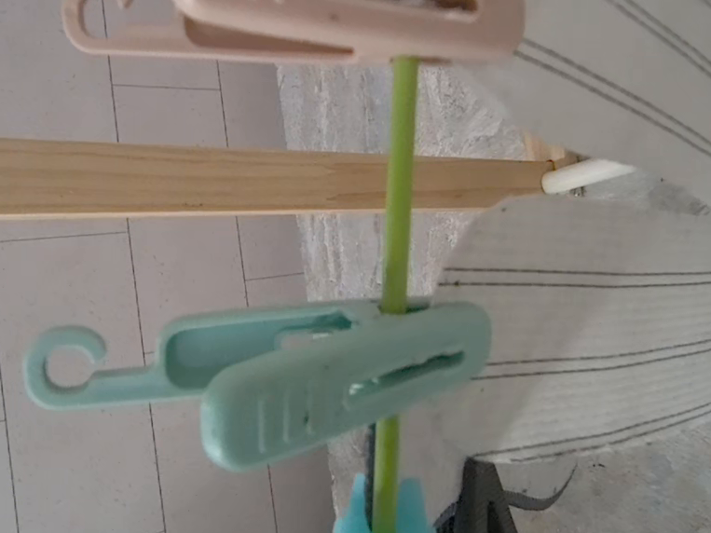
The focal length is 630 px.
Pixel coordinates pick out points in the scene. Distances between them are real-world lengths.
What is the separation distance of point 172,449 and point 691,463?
51.4cm

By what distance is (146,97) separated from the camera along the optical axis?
0.691 metres

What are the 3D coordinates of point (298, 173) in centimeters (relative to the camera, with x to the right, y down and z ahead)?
(-2.6, -3.9, 28.8)

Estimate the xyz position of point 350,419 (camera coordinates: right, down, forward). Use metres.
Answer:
(-0.001, 0.023, 0.101)

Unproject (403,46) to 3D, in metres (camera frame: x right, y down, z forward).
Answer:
(0.007, -0.031, 0.093)

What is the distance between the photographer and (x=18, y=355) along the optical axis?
2.022ft

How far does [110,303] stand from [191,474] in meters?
0.193

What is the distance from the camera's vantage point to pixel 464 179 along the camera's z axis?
342mm

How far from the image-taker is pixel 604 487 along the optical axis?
399 mm

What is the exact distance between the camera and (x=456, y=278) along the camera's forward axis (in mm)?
126

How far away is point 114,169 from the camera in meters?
0.245

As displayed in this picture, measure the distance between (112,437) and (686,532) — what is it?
53.0 centimetres

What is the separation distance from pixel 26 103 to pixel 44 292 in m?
0.177

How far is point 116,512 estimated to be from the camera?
64.8 centimetres

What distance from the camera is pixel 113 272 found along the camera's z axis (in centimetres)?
66.7

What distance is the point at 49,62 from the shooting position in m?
0.645
